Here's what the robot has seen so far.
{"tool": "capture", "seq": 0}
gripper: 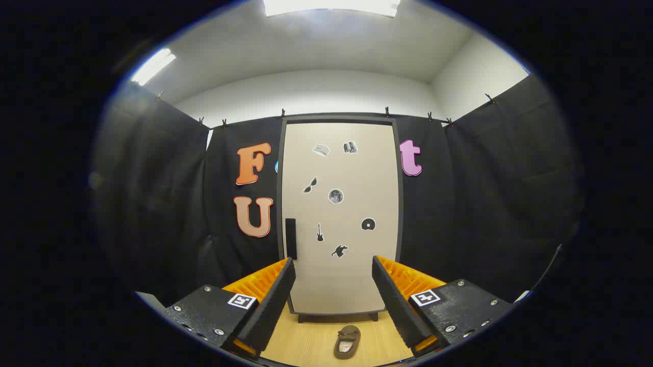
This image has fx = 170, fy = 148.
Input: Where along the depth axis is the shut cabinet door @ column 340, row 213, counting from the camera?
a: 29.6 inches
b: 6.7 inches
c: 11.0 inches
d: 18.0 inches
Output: d
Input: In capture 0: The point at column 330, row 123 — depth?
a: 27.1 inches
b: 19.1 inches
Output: b
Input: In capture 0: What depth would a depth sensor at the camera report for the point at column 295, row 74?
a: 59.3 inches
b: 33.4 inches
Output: a
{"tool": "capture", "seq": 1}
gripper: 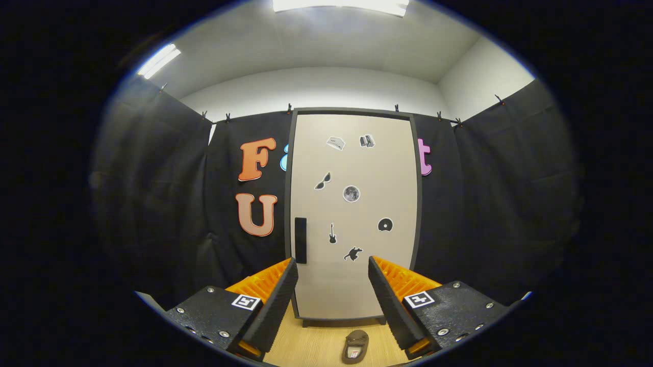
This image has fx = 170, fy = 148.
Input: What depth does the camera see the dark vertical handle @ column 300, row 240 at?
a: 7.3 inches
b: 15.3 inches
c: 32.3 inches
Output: b
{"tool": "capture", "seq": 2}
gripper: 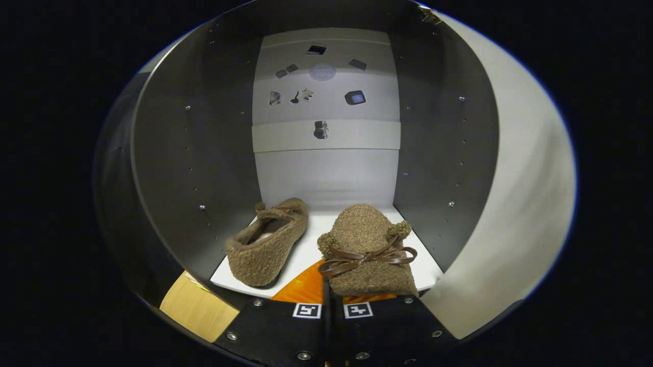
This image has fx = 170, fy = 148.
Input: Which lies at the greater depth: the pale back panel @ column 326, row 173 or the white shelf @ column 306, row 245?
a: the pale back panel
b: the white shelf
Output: a
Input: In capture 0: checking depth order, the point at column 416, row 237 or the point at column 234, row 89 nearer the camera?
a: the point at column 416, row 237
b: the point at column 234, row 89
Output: a
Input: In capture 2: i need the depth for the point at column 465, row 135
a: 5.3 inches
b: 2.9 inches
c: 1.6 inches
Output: a
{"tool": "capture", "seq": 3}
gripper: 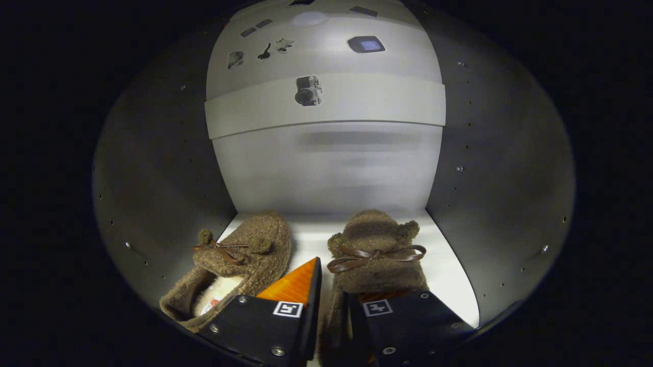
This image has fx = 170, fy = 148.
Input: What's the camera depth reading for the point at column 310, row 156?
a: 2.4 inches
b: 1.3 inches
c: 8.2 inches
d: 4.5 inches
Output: c
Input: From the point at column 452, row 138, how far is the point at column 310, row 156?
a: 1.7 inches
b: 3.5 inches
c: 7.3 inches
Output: c
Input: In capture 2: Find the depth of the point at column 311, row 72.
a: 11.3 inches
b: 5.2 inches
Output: a
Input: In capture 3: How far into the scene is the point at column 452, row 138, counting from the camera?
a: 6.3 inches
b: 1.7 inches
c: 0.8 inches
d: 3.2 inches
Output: a
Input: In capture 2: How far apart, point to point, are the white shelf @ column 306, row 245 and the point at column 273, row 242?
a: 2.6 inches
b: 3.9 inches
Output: b
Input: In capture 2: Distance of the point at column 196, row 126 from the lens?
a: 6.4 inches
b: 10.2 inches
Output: a
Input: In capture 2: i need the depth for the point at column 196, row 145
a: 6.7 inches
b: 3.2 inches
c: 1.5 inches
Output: a
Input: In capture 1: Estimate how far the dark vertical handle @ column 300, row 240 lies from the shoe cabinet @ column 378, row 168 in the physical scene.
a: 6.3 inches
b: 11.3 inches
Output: b
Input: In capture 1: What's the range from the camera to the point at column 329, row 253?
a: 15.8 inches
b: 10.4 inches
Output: a
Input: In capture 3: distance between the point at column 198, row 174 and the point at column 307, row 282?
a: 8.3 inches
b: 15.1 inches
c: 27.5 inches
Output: a
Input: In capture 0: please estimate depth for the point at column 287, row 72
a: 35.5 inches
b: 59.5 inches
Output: b
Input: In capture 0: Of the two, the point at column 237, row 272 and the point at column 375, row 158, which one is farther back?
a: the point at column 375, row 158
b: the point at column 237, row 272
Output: b
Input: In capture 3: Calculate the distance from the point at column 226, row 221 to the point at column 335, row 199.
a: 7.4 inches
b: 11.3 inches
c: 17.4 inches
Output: a
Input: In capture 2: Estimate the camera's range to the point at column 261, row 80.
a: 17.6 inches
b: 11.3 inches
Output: b
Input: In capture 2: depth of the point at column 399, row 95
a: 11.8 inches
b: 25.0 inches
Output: a
